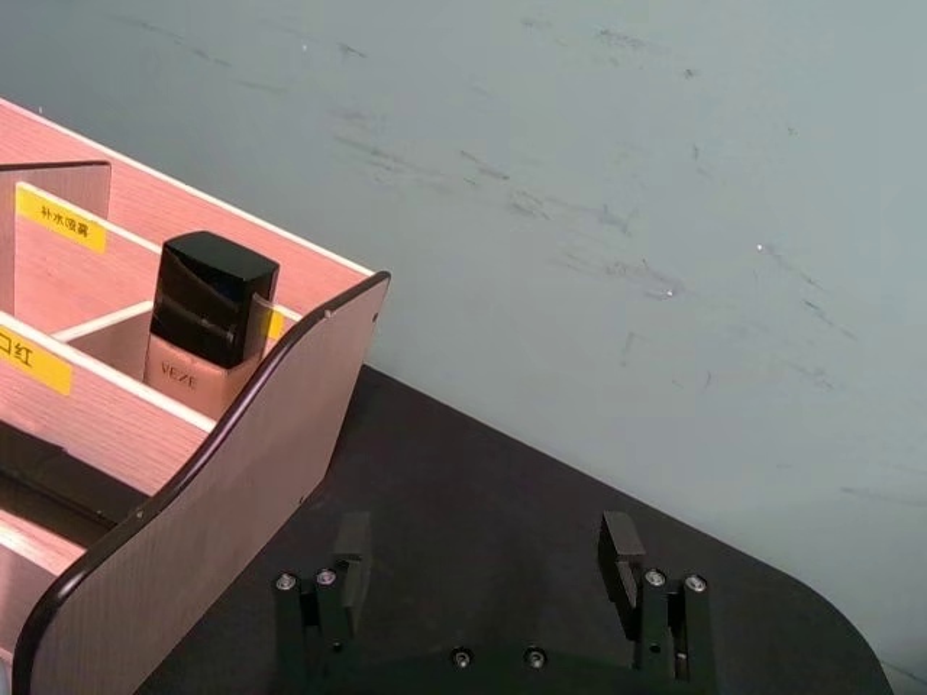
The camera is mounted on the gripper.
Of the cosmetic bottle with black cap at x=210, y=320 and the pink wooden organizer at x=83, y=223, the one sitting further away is the pink wooden organizer.
